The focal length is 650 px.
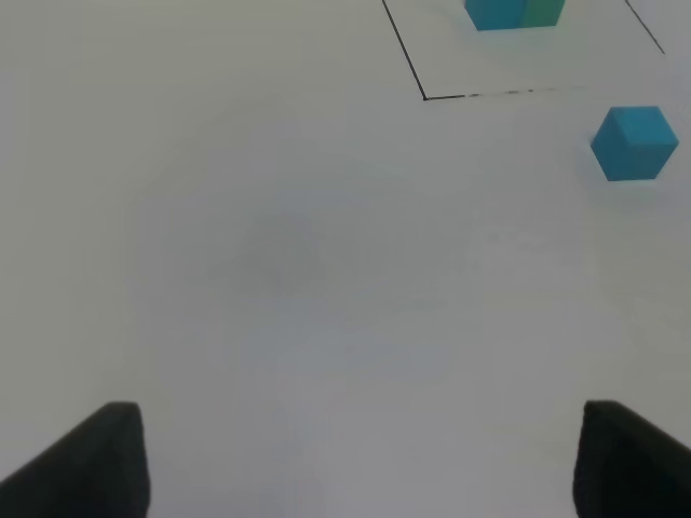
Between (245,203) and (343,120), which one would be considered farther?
(343,120)

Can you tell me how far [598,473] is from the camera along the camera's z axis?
4.49 inches

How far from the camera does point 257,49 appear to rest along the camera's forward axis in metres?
0.565

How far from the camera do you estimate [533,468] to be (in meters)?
0.358

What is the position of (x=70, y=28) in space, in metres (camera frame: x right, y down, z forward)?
(-0.238, -0.199, 0.560)

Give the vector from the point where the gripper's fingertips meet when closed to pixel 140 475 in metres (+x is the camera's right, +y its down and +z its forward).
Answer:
(-0.041, 0.008, -0.005)

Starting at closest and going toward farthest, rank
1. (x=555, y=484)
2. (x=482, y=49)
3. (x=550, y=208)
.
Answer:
(x=555, y=484)
(x=550, y=208)
(x=482, y=49)

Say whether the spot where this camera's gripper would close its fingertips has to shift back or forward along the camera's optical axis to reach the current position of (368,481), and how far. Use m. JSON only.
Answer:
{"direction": "forward", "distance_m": 0.221}

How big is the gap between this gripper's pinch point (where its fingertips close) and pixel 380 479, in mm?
238

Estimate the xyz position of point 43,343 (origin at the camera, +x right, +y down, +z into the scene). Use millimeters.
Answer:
(-174, 46, 374)

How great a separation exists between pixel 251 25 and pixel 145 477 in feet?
1.739

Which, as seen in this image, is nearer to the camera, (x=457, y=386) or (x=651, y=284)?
(x=457, y=386)

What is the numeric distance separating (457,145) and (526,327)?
0.168m

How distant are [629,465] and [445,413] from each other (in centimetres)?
27.5

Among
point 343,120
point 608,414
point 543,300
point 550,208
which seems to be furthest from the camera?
point 343,120

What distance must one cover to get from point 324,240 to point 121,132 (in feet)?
0.585

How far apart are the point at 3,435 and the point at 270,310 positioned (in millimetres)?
155

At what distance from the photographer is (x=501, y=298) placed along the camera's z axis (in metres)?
0.427

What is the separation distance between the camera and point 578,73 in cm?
58.4

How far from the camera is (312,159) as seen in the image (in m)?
0.489

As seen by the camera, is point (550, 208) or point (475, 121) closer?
point (550, 208)

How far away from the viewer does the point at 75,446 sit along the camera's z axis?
0.326ft

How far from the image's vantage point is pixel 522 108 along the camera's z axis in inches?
21.59

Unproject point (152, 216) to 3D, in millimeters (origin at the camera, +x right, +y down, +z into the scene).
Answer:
(-133, -31, 441)

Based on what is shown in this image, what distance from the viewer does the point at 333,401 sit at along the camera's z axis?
37.0cm

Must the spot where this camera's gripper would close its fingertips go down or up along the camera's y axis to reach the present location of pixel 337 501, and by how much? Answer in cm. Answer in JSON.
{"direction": "down", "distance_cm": 9.2}

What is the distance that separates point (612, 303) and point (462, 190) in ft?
0.428
